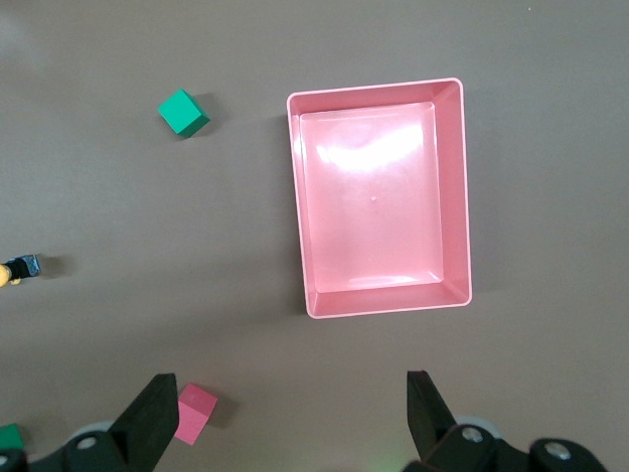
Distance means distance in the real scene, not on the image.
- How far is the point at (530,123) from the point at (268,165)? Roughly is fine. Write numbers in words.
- Forty-three centimetres
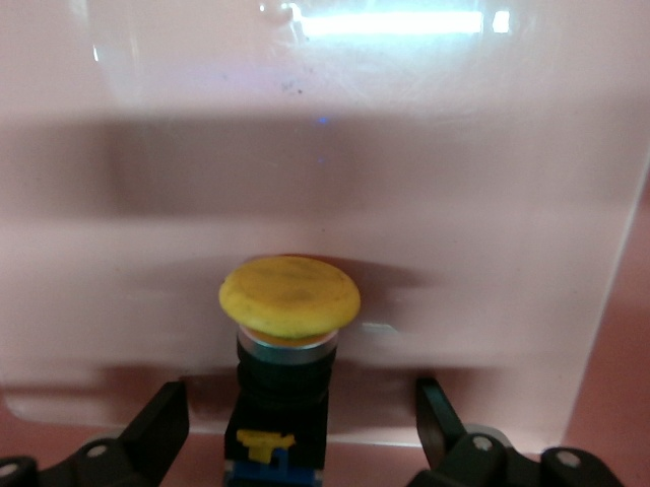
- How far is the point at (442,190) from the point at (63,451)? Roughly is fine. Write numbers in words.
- Eighteen centimetres
